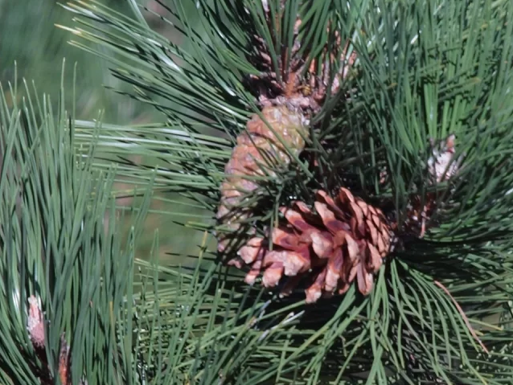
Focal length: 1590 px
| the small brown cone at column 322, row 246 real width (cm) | 3.7 |
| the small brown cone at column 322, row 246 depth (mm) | 571 |
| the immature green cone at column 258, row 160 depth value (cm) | 57.6 |
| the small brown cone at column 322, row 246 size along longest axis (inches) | 2.4 |
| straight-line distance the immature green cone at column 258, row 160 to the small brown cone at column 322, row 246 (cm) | 3.9 |
